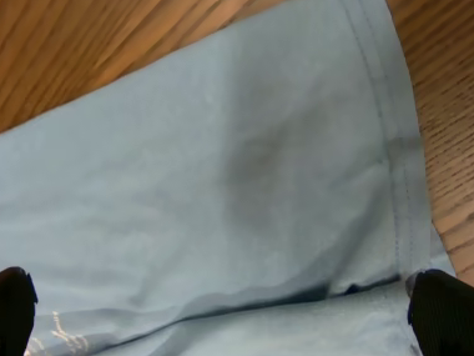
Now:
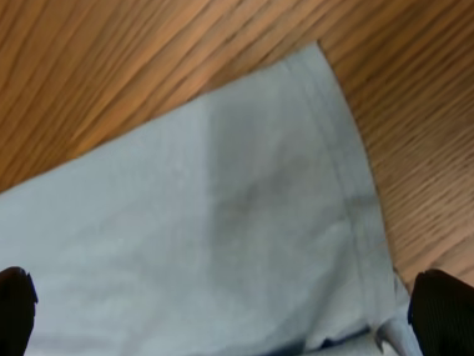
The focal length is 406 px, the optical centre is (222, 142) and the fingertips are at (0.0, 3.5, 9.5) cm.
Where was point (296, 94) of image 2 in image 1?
[342, 22]
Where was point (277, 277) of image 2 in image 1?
[305, 220]
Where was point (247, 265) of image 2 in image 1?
[274, 205]
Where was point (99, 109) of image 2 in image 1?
[124, 35]
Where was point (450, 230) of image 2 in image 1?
out of view
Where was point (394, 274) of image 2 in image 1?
[431, 223]
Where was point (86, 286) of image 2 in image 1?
[105, 221]
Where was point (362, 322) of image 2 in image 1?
[392, 271]
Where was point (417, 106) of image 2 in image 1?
out of view
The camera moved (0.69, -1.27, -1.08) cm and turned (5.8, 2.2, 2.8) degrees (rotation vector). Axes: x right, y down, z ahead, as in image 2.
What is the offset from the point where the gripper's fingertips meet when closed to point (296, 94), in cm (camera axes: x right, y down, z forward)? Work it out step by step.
Match in image 1: (342, 22)
Lens distortion: small
With the camera's turn undone = (342, 22) rotated by (-5.8, -2.2, -2.8) degrees = (318, 61)
Shift in y = 61 - 94 = -33 px
Pixels from centre = 61 - 142 = -81 px
Depth = (focal length · move down - pixels from centre · move ahead) / shift = (406 · (-1.27) - (-81) · (-1.08)) / (-33) = (-515.62 - 87.48) / (-33) = -603.1 / (-33) = 18.3 cm
Right of the camera = (x - centre x) · depth / focal length = (296 - 222) · 18.3 / 406 = 3.3 cm
Down from the camera = (y - centre y) · depth / focal length = (94 - 142) · 18.3 / 406 = -2.2 cm
From the fingertips = (right, down, depth) - fingertips = (3.3, -2.2, 18.3) - (0.0, 3.5, 9.5) = (3.3, -5.7, 8.8) cm
Between the fingers? no
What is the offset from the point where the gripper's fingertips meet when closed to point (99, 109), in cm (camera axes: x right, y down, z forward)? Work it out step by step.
Match in image 1: (124, 35)
Lens distortion: small
With the camera's turn undone = (124, 35) rotated by (-5.8, -2.2, -2.8) degrees = (105, 82)
Shift in y = 82 - 109 = -27 px
Pixels from centre = 82 - 142 = -60 px
Depth = (focal length · move down - pixels from centre · move ahead) / shift = (406 · (-1.27) - (-60) · (-1.08)) / (-27) = (-515.62 - 64.8) / (-27) = -580.42 / (-27) = 21.5 cm
Right of the camera = (x - centre x) · depth / focal length = (99 - 222) · 21.5 / 406 = -6.5 cm
Down from the camera = (y - centre y) · depth / focal length = (109 - 142) · 21.5 / 406 = -1.7 cm
From the fingertips = (right, down, depth) - fingertips = (-6.5, -1.7, 21.5) - (0.0, 3.5, 9.5) = (-6.5, -5.2, 12.0) cm
Between the fingers? no
